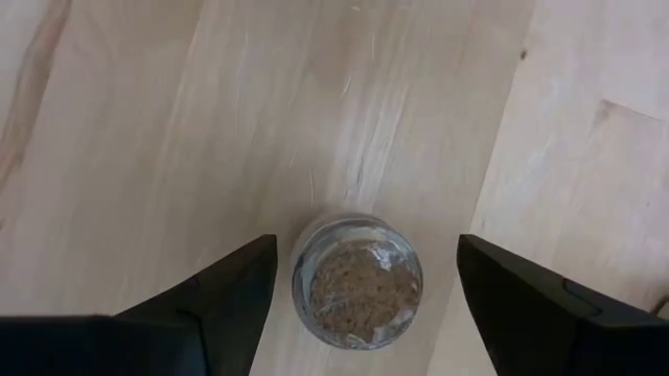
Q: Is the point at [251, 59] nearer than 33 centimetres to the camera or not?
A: Yes.
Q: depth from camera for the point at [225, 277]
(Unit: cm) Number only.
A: 7.3
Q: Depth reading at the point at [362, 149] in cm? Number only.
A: 14.7
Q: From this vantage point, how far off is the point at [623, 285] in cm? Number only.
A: 16.7
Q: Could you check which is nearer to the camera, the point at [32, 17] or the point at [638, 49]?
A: point at [32, 17]
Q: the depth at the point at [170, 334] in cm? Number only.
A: 4.9
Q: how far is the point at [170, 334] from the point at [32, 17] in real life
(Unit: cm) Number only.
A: 14.9
